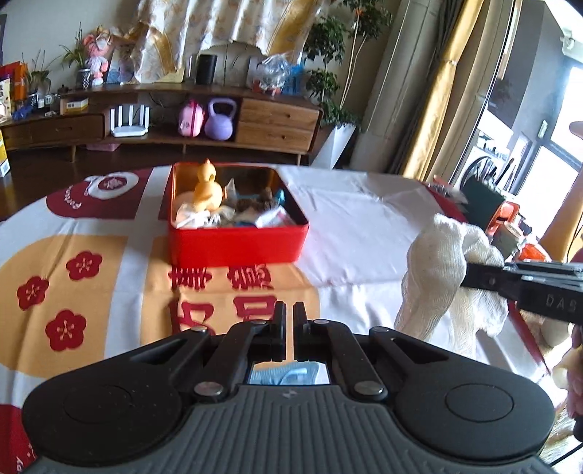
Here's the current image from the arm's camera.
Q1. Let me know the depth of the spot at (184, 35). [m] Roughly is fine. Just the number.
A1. 1.20

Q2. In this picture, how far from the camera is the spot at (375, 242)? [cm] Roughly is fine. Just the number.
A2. 48

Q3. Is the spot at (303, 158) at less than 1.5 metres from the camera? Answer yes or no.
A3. no

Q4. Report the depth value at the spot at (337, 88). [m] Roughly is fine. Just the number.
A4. 1.64

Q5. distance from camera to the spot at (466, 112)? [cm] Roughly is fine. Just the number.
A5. 141

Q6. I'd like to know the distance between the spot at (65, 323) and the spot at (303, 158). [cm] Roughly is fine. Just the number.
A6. 187

